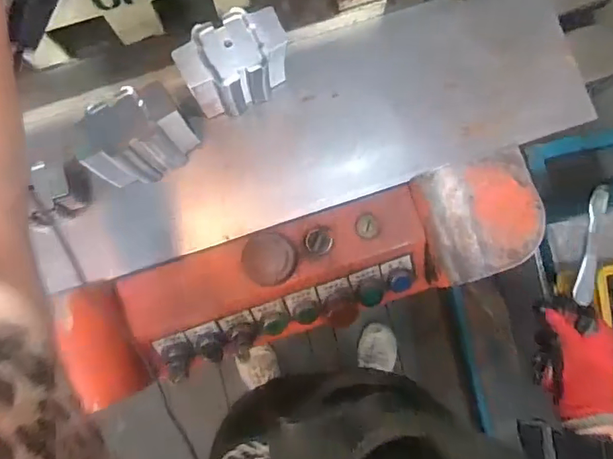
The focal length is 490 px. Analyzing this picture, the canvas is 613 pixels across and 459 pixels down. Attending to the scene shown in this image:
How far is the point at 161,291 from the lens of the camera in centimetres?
55.6

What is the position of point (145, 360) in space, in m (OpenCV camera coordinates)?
(-0.180, 0.147, 0.555)

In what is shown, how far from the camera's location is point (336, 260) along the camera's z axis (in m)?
0.568

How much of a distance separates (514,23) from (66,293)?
0.591m

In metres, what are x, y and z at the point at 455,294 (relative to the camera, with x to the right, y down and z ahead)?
(0.407, 0.178, 1.351)

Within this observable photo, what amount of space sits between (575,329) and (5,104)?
54.9cm

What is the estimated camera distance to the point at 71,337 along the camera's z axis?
50.9cm

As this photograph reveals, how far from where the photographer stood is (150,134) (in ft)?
1.553

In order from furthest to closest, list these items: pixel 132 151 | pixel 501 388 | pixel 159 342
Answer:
1. pixel 501 388
2. pixel 159 342
3. pixel 132 151

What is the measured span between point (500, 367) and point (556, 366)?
87.4 cm

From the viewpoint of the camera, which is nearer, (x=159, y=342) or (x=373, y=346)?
(x=159, y=342)

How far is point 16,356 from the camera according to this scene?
23.4cm

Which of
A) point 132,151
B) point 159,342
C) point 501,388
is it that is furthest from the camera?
point 501,388

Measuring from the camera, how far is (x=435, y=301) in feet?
4.436

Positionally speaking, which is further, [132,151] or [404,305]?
[404,305]

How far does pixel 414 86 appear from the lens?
0.585 metres

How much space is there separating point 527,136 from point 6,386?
0.541m

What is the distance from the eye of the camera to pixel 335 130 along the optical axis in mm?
598

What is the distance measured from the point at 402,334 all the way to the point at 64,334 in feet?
3.355

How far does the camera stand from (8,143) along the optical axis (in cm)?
29.3

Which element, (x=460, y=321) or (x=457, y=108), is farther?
(x=460, y=321)

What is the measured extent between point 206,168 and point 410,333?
95.8 cm

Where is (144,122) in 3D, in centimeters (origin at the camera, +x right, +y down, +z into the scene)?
(-15.5, -10.3, 47.3)
